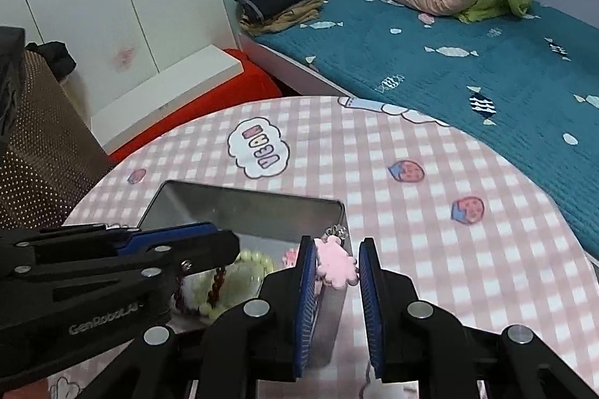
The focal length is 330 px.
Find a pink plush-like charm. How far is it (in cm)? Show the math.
Position in the image: (337, 269)
Opposite edges: (329, 236), (340, 289)
Span in pixels = √((340 - 329)² + (289 - 236)²) = 54 px
Physical span ≈ 2.1 cm
Depth = focal length × physical span / span in pixels = 330 × 2.1 / 54 = 12.8 cm
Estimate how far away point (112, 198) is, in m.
0.314
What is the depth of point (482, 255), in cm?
22.6
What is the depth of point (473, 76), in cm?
85.3
